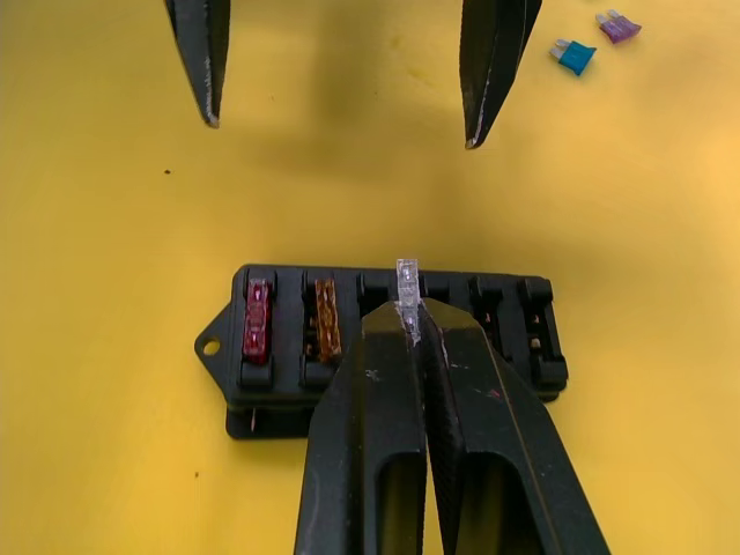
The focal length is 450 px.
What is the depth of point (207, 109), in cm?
11.3
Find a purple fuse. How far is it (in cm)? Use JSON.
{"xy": [618, 28], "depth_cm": 22.1}
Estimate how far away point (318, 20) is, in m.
0.18
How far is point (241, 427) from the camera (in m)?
0.12
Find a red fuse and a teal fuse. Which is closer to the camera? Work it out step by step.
Red fuse: at (256, 346), depth: about 10.9 cm
Teal fuse: at (571, 54), depth: about 20.4 cm
Depths: 10.9 < 20.4
Answer: red fuse
